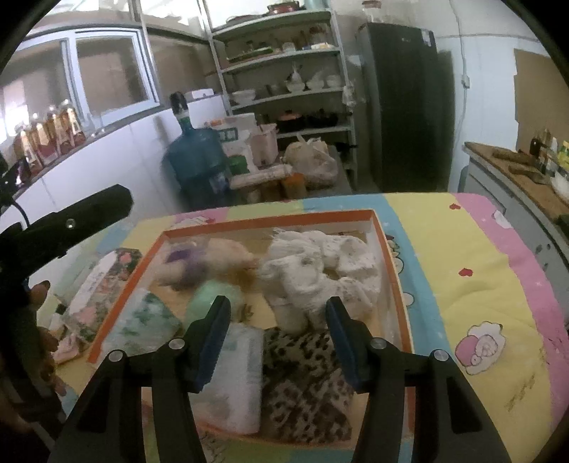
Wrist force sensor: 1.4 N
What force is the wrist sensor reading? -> The wrist sensor is reading 1.4 N.
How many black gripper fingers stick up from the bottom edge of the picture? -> Two
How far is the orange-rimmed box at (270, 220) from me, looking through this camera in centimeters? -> 26.9 centimeters
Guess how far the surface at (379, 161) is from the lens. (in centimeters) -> 162.0 centimeters
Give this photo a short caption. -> Open box of bagged items on a table
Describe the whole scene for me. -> An open box with a reddish-orange rim sits on a table with a colourful patterned top, and it holds several plastic bags and wrapped items. Behind it are a large dark blue bottle, shelves of dishes and a tall dark cabinet. A window lets in light on the left, and dark gripper parts show in the foreground.
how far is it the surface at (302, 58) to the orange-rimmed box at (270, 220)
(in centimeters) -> 190.8 centimeters
